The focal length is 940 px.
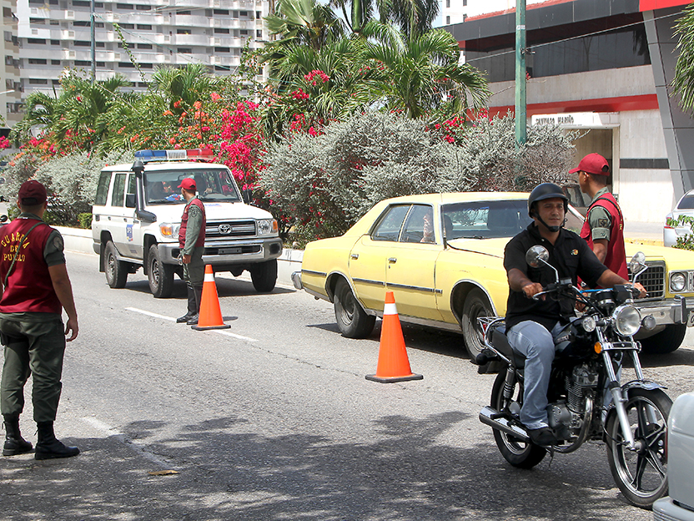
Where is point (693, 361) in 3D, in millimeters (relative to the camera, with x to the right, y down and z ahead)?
(3451, 1009, 9367)

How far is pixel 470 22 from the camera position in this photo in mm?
34263

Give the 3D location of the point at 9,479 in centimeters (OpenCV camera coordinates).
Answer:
(-211, 137, 593)

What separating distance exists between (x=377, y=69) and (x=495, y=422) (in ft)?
55.7

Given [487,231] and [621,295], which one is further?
[487,231]

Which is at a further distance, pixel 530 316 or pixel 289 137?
pixel 289 137

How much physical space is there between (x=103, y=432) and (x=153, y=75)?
25.5 metres

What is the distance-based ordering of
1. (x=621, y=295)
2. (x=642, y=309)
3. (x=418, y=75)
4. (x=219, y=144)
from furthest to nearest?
(x=219, y=144)
(x=418, y=75)
(x=642, y=309)
(x=621, y=295)

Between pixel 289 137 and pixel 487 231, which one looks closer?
pixel 487 231

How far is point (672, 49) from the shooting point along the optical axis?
26833 millimetres

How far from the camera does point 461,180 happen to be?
16759mm

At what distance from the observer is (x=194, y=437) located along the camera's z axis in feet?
22.4

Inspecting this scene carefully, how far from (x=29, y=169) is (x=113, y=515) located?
3524 centimetres

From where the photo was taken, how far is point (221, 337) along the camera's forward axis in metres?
11.4

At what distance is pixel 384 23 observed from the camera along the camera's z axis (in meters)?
37.2

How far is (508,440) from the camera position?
5946 millimetres

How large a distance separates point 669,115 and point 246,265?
1647 centimetres

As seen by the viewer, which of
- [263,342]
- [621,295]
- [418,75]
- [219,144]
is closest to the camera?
[621,295]

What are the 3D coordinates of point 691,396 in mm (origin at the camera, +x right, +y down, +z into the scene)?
(1257, 495, 3437)

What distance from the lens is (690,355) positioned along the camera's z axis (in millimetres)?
9772

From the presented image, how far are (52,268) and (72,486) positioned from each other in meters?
1.45

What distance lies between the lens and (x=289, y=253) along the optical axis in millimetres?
18530

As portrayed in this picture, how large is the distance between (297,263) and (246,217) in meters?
2.69
